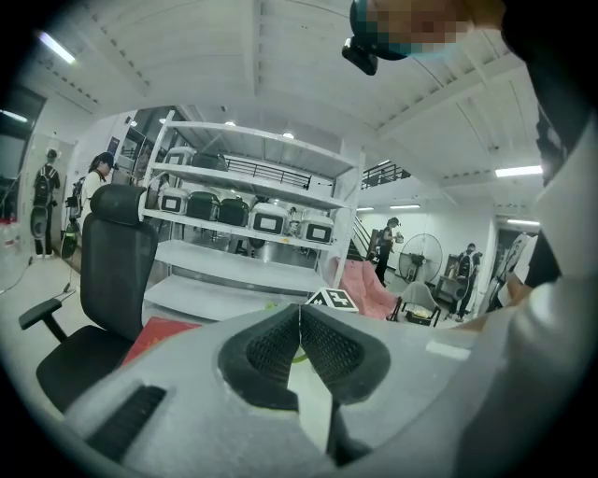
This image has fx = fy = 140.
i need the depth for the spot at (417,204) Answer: Approx. 3.87 meters.
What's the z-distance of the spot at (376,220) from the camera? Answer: Approx. 5.85 meters.
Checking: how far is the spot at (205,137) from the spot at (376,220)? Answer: Approx. 6.48 meters.
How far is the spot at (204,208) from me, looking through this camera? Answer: Approx. 1.14 meters.
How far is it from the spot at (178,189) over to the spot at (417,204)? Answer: Approx. 5.87 meters.
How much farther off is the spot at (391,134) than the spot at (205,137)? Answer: Approx. 0.48 meters.
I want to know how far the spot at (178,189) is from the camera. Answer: Approx. 1.09 meters.
